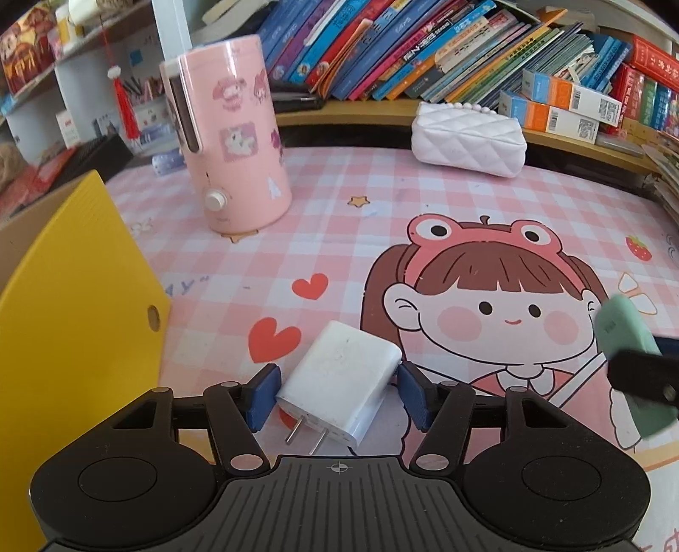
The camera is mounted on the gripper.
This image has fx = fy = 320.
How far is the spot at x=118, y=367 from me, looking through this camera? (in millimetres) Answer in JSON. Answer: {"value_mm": 133}
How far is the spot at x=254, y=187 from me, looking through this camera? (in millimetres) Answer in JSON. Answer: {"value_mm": 239}
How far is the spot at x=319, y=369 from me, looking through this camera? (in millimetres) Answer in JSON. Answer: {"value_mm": 145}
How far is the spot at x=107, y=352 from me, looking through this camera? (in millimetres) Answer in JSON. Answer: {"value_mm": 127}
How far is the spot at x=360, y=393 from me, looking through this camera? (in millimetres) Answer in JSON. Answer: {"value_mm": 136}
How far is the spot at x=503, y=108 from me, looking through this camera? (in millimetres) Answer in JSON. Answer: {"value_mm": 334}
